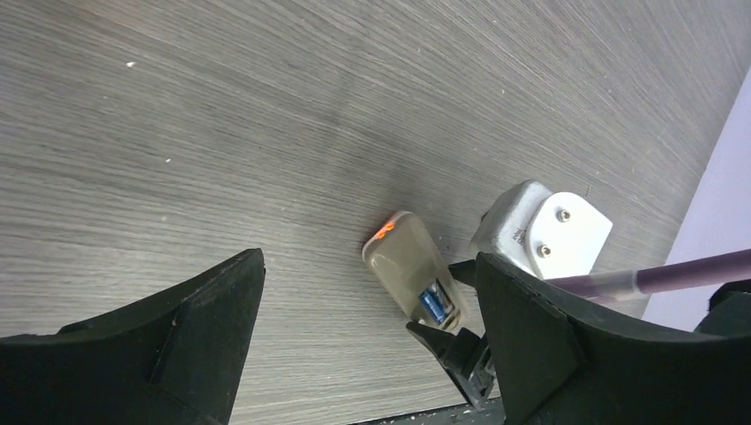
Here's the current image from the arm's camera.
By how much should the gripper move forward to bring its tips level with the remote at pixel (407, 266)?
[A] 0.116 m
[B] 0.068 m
B
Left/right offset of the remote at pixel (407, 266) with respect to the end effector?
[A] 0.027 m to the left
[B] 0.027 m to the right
B
